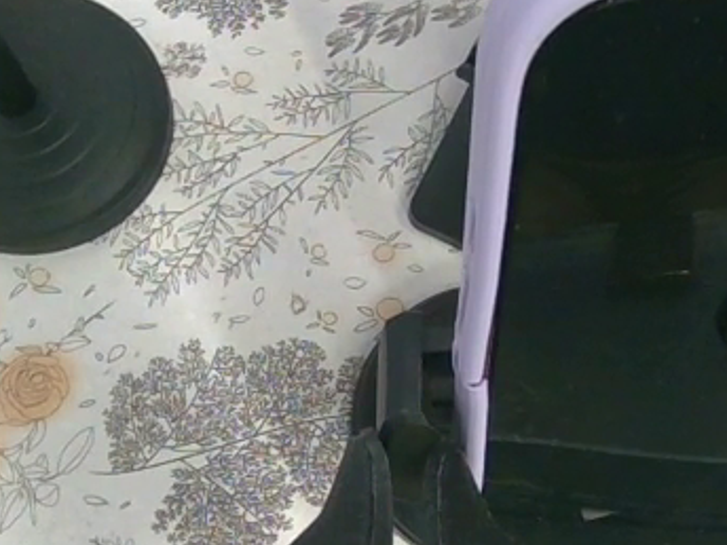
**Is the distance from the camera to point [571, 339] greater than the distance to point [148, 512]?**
no

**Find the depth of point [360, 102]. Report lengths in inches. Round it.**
The distance from the camera to point [360, 102] is 16 inches.

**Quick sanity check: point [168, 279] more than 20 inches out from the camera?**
no

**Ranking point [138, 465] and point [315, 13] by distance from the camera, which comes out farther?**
Of point [138, 465] and point [315, 13], the camera is farther from point [315, 13].

